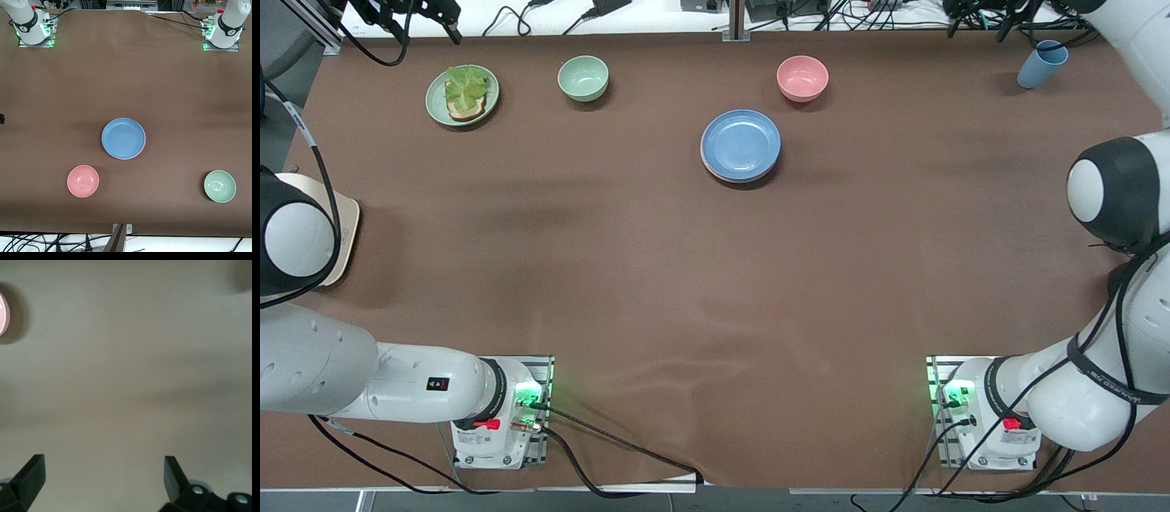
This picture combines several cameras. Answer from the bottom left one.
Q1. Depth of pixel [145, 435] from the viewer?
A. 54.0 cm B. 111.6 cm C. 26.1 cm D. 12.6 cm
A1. A. 54.0 cm

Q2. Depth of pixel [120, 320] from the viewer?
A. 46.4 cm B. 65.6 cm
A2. A. 46.4 cm

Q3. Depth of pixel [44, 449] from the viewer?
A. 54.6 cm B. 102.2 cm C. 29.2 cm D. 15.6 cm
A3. A. 54.6 cm

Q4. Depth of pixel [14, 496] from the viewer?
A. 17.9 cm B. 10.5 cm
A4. B. 10.5 cm

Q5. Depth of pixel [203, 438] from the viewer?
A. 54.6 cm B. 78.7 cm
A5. A. 54.6 cm

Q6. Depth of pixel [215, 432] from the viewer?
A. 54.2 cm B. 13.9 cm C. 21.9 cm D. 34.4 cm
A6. A. 54.2 cm

